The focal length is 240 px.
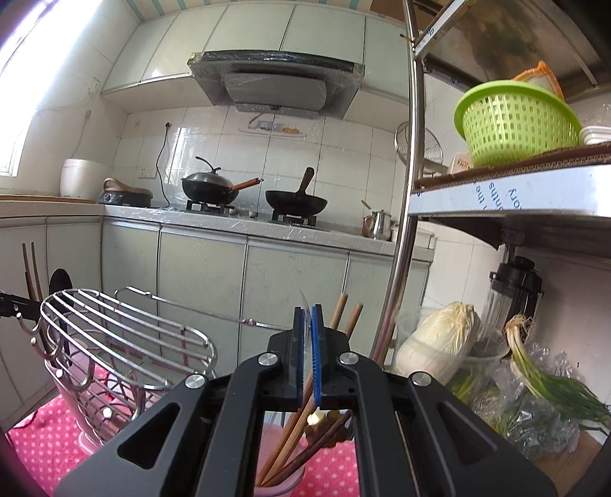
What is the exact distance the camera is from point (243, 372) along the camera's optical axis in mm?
70

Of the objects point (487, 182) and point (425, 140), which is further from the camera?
point (425, 140)

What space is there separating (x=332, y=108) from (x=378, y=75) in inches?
15.40

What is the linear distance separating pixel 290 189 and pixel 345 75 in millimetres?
748

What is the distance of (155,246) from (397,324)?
92.9 cm

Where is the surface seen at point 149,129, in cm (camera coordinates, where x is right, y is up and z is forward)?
(-115.9, 90.6, 126.7)

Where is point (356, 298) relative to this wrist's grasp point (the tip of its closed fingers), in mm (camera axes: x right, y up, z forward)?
(196, -149, 790)

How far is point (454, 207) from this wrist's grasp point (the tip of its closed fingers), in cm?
26.9

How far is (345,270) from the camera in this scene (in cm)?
90.4

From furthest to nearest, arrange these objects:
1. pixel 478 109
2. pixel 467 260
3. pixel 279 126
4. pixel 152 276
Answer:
1. pixel 279 126
2. pixel 152 276
3. pixel 467 260
4. pixel 478 109

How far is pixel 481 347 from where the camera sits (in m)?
0.34

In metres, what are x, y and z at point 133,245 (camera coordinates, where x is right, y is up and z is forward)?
(-0.766, 0.030, 0.833)

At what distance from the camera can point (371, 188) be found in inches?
56.03

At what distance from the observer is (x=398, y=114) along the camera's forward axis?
1.13 metres

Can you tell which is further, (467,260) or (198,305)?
(198,305)

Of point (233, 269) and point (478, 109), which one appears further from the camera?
point (233, 269)

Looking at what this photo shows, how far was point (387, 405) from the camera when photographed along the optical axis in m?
0.05

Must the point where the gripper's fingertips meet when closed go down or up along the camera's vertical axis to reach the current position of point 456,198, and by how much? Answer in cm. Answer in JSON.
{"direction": "up", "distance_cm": 11.0}

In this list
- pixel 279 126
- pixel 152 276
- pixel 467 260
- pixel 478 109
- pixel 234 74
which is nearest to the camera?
pixel 478 109

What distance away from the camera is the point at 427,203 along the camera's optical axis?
35.2 cm

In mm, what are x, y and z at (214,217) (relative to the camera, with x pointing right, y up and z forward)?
(-353, 134, 839)

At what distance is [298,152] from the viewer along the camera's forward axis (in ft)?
4.51

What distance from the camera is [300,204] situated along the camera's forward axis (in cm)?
105.4

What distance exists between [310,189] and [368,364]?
139.6 cm

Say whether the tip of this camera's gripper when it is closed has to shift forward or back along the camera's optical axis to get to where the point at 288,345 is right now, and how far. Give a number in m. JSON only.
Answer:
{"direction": "back", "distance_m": 0.039}

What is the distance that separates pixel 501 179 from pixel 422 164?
9.53 inches

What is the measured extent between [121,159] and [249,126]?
1047 mm
